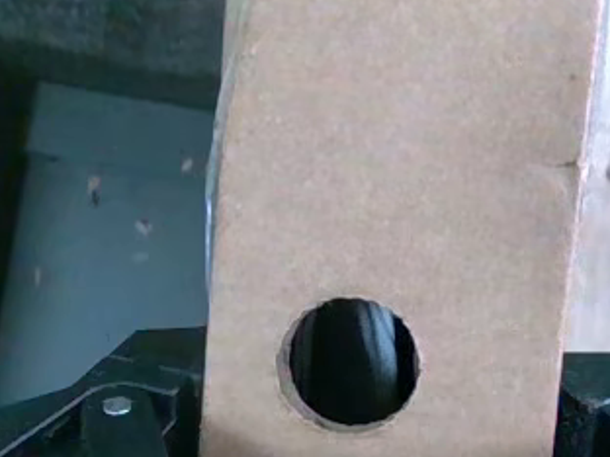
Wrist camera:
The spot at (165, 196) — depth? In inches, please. The spot at (165, 196) sits about 18.3 inches away.
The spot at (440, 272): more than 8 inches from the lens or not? no
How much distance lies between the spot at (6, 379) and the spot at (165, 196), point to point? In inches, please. Around 5.3 inches.
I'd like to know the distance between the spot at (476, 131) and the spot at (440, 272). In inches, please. I get 0.8 inches.
